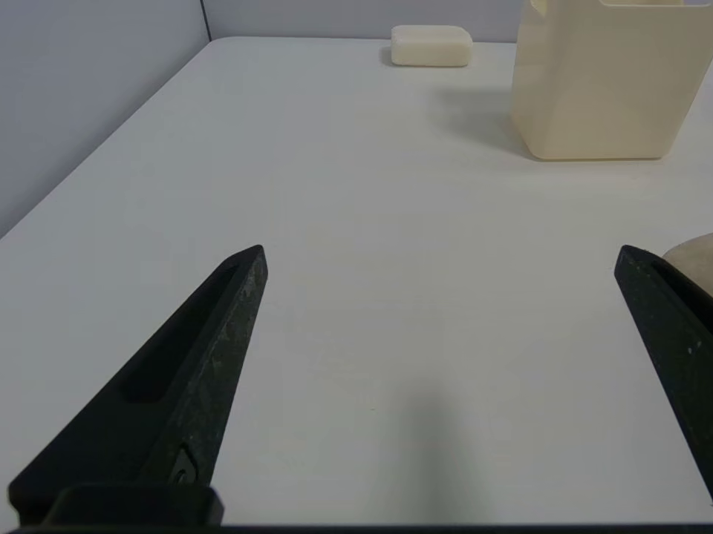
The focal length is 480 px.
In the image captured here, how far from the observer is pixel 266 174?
36.2cm

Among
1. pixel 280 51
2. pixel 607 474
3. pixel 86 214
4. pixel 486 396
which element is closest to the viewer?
pixel 607 474

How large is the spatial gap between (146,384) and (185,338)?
12 mm

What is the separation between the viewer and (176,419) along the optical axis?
0.07 m

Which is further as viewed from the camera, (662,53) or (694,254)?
(662,53)

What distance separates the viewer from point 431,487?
185 mm

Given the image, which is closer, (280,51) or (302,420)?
(302,420)

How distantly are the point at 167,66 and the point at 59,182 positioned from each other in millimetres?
203

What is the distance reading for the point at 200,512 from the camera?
5.8 centimetres

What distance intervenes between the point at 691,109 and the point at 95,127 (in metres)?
0.53

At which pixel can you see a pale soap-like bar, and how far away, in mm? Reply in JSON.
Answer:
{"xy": [431, 46], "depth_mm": 492}

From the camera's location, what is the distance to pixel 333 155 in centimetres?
37.8

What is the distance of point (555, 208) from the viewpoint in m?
0.31

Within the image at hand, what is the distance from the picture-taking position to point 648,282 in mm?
99

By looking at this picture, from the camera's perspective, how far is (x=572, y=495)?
177mm

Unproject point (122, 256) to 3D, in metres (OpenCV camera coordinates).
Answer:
(-0.140, -0.007, 0.302)

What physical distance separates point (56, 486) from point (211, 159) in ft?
1.13

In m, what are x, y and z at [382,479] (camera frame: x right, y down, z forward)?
(0.011, 0.084, 0.189)
